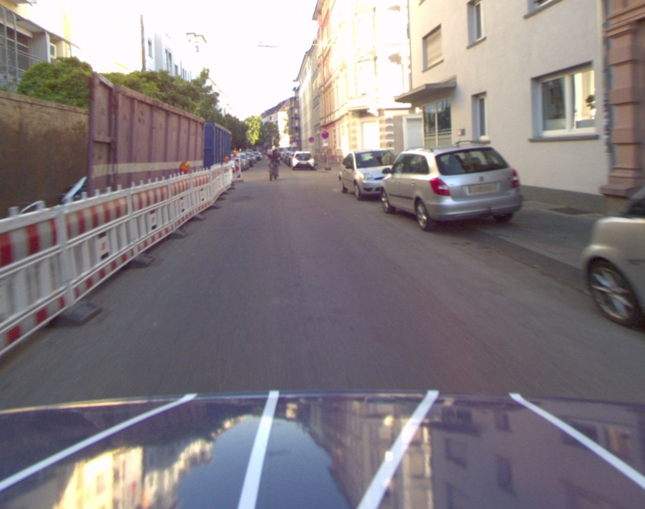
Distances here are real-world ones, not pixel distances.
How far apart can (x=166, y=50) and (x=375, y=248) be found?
40.8 m

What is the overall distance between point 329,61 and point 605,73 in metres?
41.5

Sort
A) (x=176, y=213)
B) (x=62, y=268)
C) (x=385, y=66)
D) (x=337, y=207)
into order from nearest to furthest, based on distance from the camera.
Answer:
(x=62, y=268)
(x=176, y=213)
(x=337, y=207)
(x=385, y=66)

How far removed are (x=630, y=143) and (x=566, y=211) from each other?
2535 mm

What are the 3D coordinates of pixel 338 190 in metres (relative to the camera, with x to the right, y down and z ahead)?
(0.54, -2.58, 18.59)

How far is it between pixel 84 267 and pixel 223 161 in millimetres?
13722

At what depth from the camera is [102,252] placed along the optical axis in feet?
18.1

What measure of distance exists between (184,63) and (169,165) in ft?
170

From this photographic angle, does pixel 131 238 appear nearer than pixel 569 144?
Yes

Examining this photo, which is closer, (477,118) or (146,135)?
(146,135)

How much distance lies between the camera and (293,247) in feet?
26.8

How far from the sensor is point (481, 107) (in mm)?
14111

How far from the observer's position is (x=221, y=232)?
32.3ft

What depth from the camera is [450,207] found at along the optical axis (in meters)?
7.96

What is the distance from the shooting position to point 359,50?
3160 cm

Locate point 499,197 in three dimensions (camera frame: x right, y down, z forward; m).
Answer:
(2.85, -0.99, 8.02)

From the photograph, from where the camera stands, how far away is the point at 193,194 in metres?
10.9

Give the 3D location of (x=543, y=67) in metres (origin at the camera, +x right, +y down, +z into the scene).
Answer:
(4.86, -4.16, 10.33)

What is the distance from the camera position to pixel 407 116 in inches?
1251

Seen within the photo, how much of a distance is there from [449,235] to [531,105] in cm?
444

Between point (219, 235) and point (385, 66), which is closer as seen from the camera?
point (219, 235)

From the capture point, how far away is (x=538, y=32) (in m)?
10.3

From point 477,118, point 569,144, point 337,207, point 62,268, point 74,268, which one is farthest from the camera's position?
point 477,118
